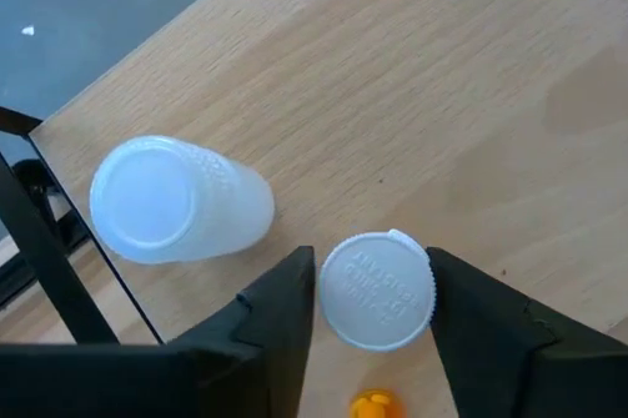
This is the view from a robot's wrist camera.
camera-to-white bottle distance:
9.7 centimeters.
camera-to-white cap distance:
9.2 centimeters.
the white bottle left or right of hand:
Left.
